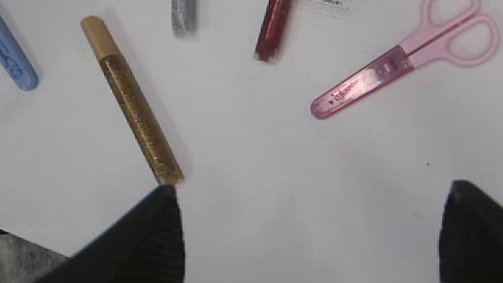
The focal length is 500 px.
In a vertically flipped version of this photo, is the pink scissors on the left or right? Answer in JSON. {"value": "right"}
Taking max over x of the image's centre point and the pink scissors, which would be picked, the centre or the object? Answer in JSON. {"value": "the object"}
